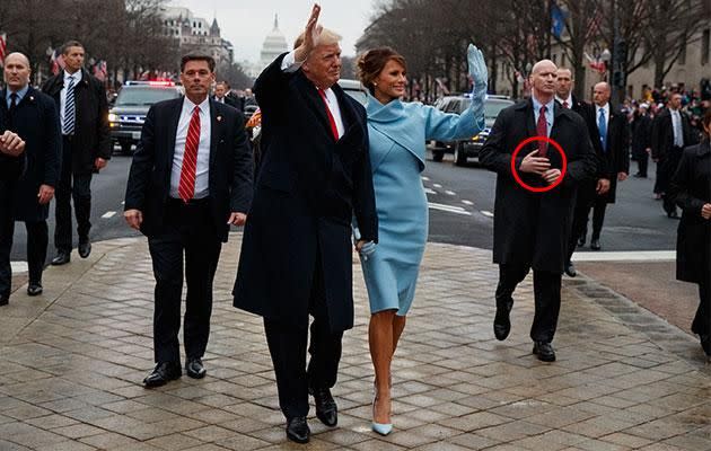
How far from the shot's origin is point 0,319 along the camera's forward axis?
8.57 metres

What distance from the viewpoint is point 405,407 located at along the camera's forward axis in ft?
21.4

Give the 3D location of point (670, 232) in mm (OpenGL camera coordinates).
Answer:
(4104, -95, -16234)

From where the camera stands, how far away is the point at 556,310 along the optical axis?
7.92m

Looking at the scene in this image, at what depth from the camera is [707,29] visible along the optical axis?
202 feet

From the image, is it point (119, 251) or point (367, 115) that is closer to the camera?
point (367, 115)

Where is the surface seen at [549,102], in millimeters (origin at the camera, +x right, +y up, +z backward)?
(1248, 797, -8047)

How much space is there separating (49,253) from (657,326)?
629cm

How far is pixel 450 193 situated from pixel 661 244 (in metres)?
7.71

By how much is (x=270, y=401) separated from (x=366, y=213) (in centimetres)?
128

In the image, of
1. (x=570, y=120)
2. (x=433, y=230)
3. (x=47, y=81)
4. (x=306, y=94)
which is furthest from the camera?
(x=433, y=230)

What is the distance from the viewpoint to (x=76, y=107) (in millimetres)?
11367

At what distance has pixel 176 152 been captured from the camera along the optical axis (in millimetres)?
6922

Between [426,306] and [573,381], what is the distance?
2568 mm

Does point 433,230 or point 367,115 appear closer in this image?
point 367,115

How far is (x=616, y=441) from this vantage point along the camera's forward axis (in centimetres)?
595

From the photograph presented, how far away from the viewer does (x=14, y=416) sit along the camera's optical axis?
20.2 feet

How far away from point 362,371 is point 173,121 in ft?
6.07

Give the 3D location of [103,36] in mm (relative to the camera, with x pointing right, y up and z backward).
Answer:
(-12591, 9436, -62281)

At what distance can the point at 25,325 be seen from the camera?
8430 millimetres

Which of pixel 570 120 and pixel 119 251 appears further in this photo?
pixel 119 251

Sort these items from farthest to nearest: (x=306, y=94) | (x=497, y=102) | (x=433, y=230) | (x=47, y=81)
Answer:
(x=497, y=102), (x=433, y=230), (x=47, y=81), (x=306, y=94)

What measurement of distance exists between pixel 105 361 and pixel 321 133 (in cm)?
248
